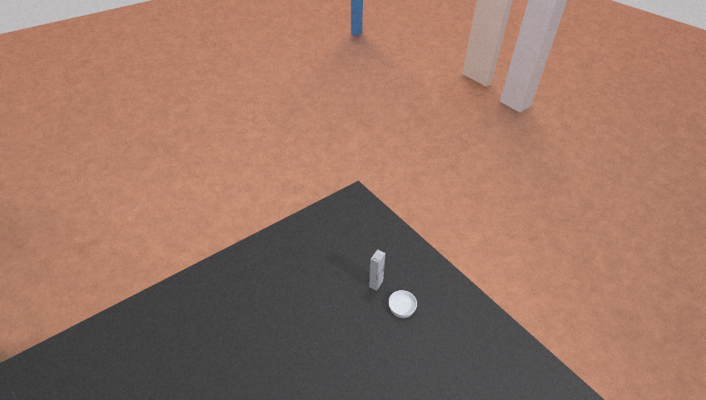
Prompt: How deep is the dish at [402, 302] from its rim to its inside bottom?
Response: approx. 1.2 cm

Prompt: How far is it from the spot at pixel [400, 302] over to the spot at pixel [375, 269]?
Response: approx. 9.9 cm

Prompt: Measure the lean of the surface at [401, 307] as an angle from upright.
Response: approx. 90°

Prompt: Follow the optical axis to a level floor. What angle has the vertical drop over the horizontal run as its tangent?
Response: approx. 45°

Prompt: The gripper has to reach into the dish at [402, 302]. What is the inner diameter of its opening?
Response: approx. 5.9 cm

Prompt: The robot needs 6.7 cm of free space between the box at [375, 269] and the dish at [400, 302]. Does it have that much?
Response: no

